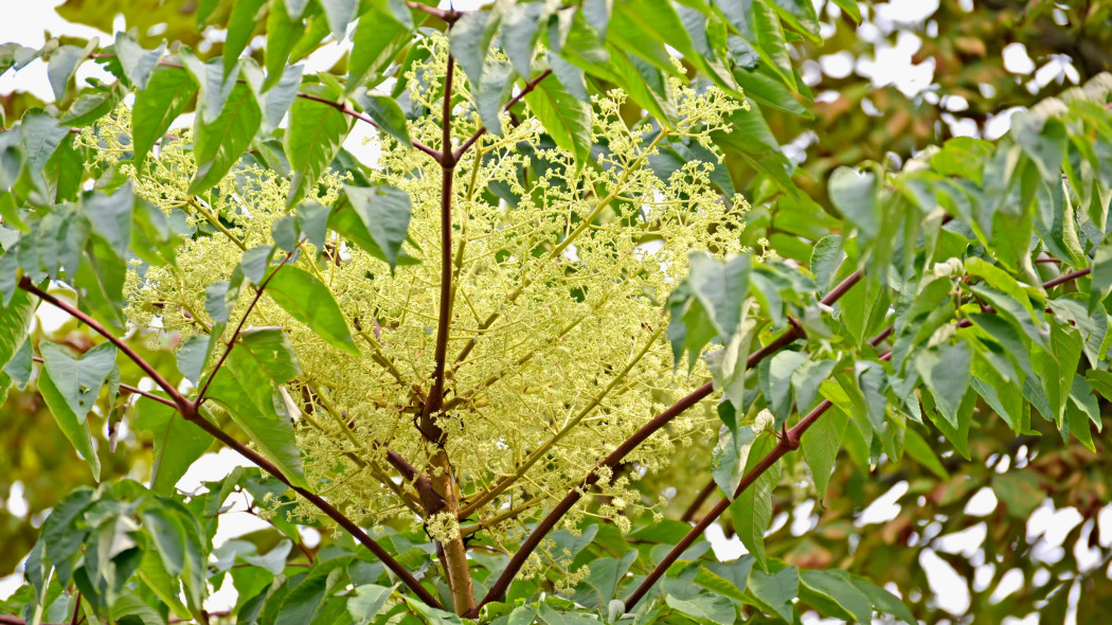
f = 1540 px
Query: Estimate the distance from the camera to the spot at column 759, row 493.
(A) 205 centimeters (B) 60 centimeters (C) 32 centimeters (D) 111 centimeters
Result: (D) 111 centimeters
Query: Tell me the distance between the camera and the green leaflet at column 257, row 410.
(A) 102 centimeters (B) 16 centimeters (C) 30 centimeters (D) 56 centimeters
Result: (A) 102 centimeters
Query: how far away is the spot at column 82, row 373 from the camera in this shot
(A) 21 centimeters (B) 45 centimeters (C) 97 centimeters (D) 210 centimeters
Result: (C) 97 centimeters
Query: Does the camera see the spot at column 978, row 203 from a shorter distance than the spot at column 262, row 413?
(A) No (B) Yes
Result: (B) Yes
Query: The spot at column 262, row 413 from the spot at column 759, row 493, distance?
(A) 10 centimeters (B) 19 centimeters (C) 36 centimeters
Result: (C) 36 centimeters
